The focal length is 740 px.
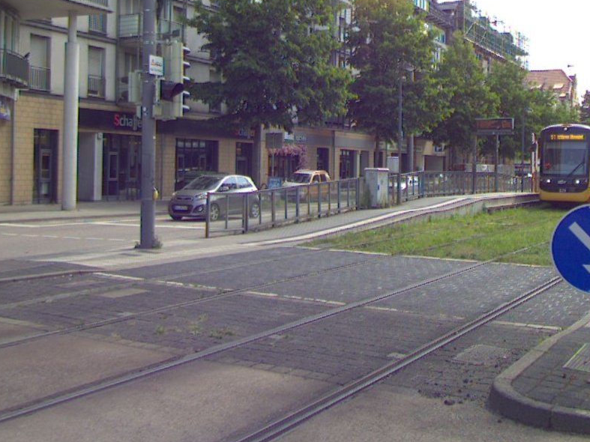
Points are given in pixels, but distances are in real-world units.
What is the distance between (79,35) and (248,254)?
72.8ft

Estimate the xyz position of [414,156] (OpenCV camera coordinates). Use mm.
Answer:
(10885, -5639, 66368)

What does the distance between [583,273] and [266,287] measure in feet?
17.0

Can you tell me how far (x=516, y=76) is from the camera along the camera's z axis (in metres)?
72.7

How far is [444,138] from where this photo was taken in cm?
6487

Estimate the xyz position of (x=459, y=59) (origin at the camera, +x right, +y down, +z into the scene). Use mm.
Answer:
(14183, -13363, 62441)

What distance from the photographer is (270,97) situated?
32.1 m

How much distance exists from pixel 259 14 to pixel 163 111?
1952 centimetres

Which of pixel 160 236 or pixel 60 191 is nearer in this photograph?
pixel 160 236

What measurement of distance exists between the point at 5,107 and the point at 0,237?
12936mm

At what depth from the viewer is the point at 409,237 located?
15.9m

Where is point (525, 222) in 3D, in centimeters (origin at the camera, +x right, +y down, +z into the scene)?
(644, 0, 2061)

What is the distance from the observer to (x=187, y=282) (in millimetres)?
10041

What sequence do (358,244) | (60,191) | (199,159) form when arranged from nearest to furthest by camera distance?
(358,244)
(60,191)
(199,159)

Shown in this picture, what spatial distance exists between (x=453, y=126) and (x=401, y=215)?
147 feet

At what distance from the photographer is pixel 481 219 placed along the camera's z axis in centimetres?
2110

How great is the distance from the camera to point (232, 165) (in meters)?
42.0

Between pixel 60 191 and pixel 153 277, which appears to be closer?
pixel 153 277

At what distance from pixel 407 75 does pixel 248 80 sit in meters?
26.2

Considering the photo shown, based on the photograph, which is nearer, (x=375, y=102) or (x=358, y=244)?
(x=358, y=244)

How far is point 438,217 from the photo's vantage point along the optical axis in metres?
21.5

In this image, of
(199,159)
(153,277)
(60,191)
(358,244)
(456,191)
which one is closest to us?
(153,277)

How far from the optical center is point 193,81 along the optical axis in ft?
114
